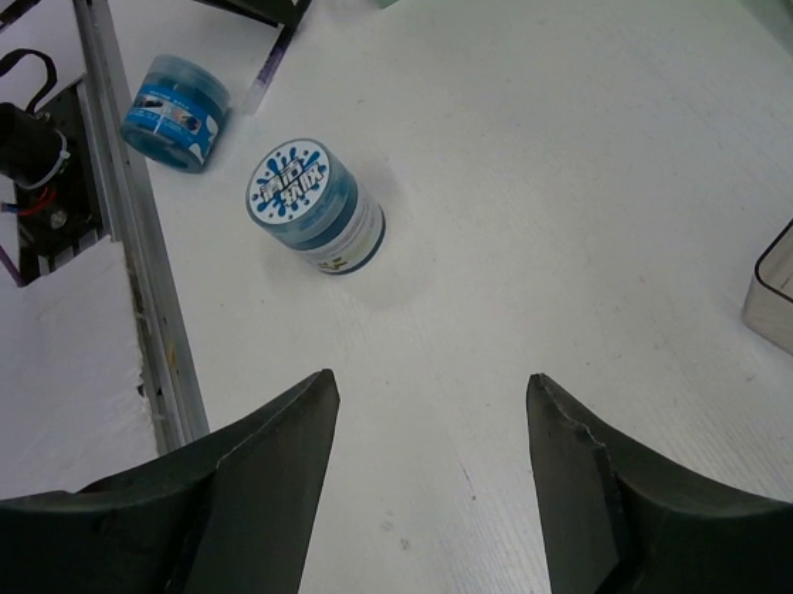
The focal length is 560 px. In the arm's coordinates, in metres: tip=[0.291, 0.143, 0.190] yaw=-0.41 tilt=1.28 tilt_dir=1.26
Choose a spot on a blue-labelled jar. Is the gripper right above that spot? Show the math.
Blue-labelled jar: pixel (178, 112)
Going straight down, the gripper lands at: (543, 468)
Error right in the image ≈ -0.267 m
Error up in the image ≈ 0.275 m
Image right, in the arm's axes = (cos(yaw), sin(yaw)) = (cos(-0.41), sin(-0.41)) = (0.917, -0.399)
Image up, in the arm's axes = (-sin(yaw), cos(yaw)) = (0.399, 0.917)
Move = error right × image right + error up × image up = -0.267 × (0.917, -0.399) + 0.275 × (0.399, 0.917) = (-0.135, 0.359) m
Goal = tip + move = (0.291, 0.143) + (-0.135, 0.359) = (0.156, 0.502) m
Distance to move = √((-0.135)² + 0.359²) = 0.384 m
Lined up (within 0.02 m)? 0.384 ≥ 0.02, so no
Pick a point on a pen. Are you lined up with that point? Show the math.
Pen: pixel (260, 87)
Going straight down, the gripper lands at: (543, 468)
Error right in the image ≈ -0.233 m
Error up in the image ≈ 0.334 m
Image right, in the arm's axes = (cos(yaw), sin(yaw)) = (cos(-0.41), sin(-0.41)) = (0.917, -0.399)
Image up, in the arm's axes = (-sin(yaw), cos(yaw)) = (0.399, 0.917)
Move = error right × image right + error up × image up = -0.233 × (0.917, -0.399) + 0.334 × (0.399, 0.917) = (-0.080, 0.399) m
Goal = tip + move = (0.291, 0.143) + (-0.080, 0.399) = (0.211, 0.542) m
Distance to move = √((-0.080)² + 0.399²) = 0.407 m
Lined up (within 0.02 m)? 0.407 ≥ 0.02, so no
